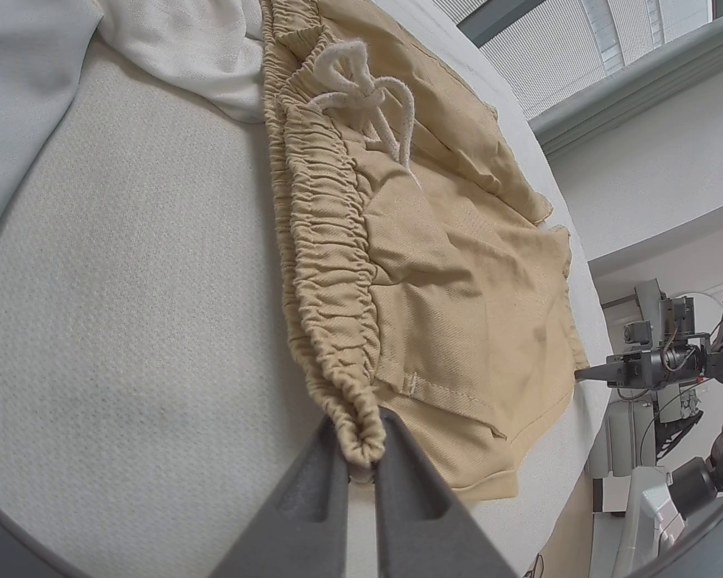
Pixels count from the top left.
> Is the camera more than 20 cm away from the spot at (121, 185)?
No.
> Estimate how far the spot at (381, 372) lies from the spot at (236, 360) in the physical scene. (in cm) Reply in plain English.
The actual distance between the spot at (236, 360) and the spot at (381, 372) is close to 4.6 cm.
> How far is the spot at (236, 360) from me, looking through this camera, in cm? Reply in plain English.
From the viewpoint of this photo, the spot at (236, 360) is 8.5 cm away.
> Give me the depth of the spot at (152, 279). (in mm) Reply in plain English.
From the lens, the spot at (152, 279) is about 74 mm away.
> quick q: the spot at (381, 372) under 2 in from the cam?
No.
